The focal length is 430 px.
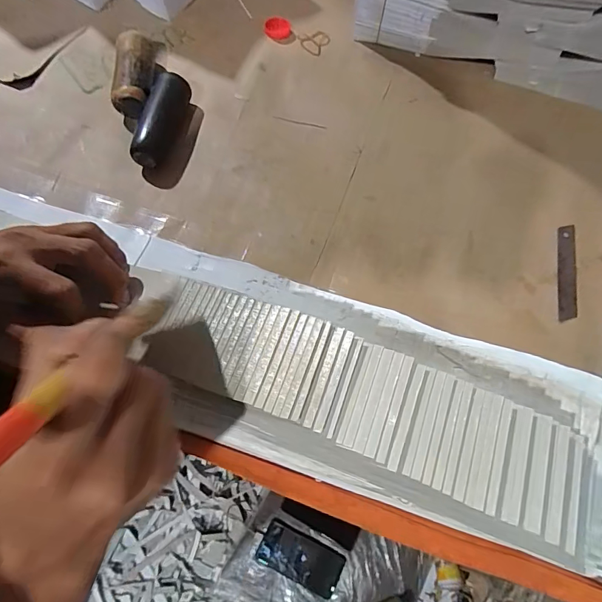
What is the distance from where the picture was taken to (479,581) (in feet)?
2.928

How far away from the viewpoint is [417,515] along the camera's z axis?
31.9 cm

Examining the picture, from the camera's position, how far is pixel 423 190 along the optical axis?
429mm

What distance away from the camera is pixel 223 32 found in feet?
1.743

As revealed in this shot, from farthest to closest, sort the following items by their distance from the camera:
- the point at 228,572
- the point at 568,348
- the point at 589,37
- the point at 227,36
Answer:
the point at 228,572, the point at 227,36, the point at 589,37, the point at 568,348

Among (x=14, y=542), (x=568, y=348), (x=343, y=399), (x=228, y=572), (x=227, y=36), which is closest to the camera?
(x=14, y=542)

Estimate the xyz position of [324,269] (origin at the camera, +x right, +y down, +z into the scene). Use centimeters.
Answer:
(2.2, -2.8, 38.6)

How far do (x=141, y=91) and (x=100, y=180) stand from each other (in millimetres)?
102

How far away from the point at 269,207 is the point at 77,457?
0.939ft

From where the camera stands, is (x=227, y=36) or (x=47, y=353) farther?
(x=227, y=36)

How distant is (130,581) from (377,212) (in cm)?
92.9

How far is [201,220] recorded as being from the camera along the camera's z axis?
409mm

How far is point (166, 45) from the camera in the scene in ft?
1.704

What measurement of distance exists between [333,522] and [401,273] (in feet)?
2.177

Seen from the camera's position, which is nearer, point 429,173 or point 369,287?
point 369,287

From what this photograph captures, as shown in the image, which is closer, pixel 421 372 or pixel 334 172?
pixel 421 372

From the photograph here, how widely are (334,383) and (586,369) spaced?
0.702 ft

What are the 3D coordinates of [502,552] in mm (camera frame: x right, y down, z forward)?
(149, 185, 306)

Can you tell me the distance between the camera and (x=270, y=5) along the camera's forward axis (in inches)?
21.82

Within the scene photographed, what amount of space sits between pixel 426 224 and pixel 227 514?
0.809 m

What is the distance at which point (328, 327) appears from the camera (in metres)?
0.309

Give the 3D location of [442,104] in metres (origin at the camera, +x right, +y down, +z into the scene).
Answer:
(0.163, -0.226, 0.482)

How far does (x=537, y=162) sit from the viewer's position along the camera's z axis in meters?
0.425
